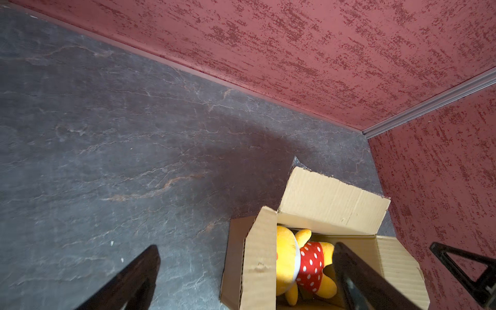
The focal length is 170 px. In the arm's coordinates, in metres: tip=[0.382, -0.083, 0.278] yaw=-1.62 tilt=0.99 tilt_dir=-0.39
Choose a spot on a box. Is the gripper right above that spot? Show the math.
Box: pixel (326, 206)
Going straight down, the gripper lands at: (174, 246)
Offset right in the picture: about 0.188 m
Offset up in the picture: about 0.051 m
Picture right, in the arm's axes = (cos(yaw), sin(yaw)) = (cos(-1.62), sin(-1.62)) = (-0.049, -0.999)
Picture up, in the arm's axes = (-sin(yaw), cos(yaw)) = (0.999, -0.049)
Move = offset right * picture right + offset up * picture up = 0.188 * (-0.049, -0.999) + 0.051 * (0.999, -0.049) = (0.042, -0.190) m
New position = tip + move = (0.382, -0.083) + (0.042, -0.190) = (0.424, -0.273) m
Length of the move = sqrt(0.042^2 + (-0.190)^2) = 0.195 m
Lined up (within 0.02 m)? 0.195 >= 0.02, so no
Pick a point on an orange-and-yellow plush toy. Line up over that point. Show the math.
Orange-and-yellow plush toy: pixel (303, 257)
Going straight down, the gripper lands at: (174, 246)
Offset right in the picture: about 0.229 m
Offset up in the picture: about -0.021 m
Picture right, in the arm's axes = (cos(yaw), sin(yaw)) = (cos(-1.62), sin(-1.62)) = (-0.049, -0.999)
Picture up, in the arm's axes = (-sin(yaw), cos(yaw)) = (0.999, -0.049)
Move = offset right * picture right + offset up * picture up = 0.229 * (-0.049, -0.999) + (-0.021) * (0.999, -0.049) = (-0.032, -0.228) m
New position = tip + move = (0.382, -0.083) + (-0.032, -0.228) = (0.350, -0.311) m
Length of the move = sqrt((-0.032)^2 + (-0.228)^2) = 0.230 m
Lined up to begin with (within 0.02 m)? 0.230 >= 0.02, so no
